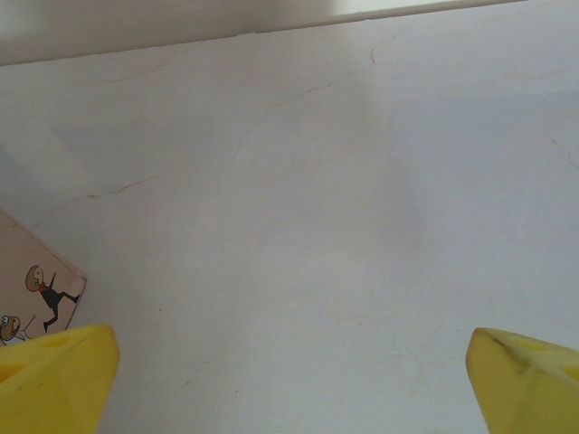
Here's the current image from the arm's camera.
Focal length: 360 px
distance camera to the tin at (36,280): 178 mm.
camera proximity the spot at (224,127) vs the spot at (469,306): The spot at (469,306).
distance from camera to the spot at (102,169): 279 mm.
